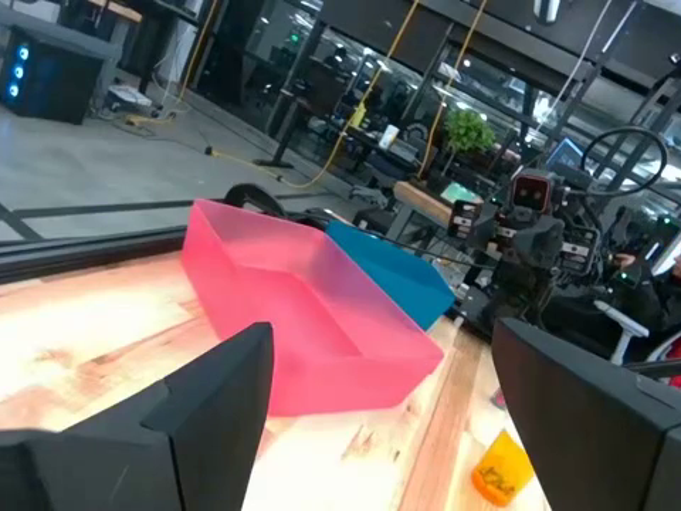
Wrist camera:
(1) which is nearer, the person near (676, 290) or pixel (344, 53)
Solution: person near (676, 290)
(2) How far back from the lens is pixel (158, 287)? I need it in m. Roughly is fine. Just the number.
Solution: 0.4
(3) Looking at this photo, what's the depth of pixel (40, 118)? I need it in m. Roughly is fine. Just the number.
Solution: 2.8
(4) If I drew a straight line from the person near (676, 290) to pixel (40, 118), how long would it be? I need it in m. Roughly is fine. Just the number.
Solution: 3.6
